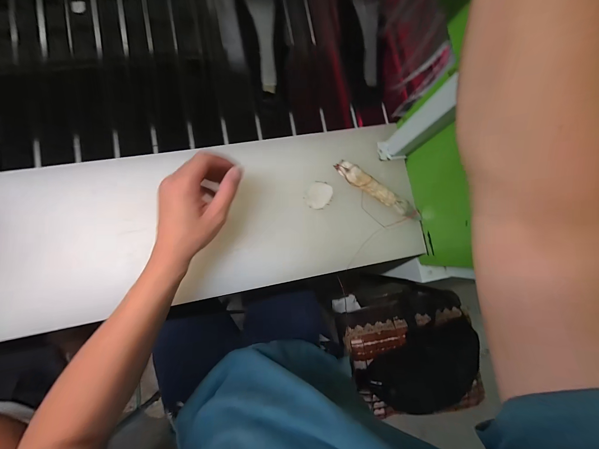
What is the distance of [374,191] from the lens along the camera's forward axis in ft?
1.432

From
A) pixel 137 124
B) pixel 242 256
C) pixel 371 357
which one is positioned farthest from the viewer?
pixel 371 357

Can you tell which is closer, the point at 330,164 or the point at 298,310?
the point at 330,164

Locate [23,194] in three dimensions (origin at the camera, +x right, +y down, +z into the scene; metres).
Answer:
(-0.409, -0.044, 0.385)

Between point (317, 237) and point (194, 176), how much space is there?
21.2cm

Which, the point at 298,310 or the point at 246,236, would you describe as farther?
the point at 298,310

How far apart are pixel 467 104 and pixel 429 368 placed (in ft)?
2.131

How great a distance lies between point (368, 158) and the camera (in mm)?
452

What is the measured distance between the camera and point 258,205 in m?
0.430

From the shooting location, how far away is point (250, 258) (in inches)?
16.31

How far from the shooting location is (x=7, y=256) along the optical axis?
37.0cm

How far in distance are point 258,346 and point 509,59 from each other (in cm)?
45.1

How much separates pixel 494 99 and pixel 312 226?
0.288 metres

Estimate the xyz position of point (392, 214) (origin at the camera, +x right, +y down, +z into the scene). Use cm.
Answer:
(15.5, -1.7, 43.4)

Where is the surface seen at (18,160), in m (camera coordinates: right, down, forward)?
(-0.477, -0.109, 0.442)

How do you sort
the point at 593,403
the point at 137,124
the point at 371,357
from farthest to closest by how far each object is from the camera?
the point at 371,357 > the point at 137,124 > the point at 593,403

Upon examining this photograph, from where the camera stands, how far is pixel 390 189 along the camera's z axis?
1.465 ft

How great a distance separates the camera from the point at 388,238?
0.430 meters

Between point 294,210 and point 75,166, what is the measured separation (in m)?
0.358

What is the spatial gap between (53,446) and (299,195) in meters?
0.409

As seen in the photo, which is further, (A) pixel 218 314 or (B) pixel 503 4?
(A) pixel 218 314

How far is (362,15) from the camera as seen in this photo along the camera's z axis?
1.571 feet

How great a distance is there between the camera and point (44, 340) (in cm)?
50.9
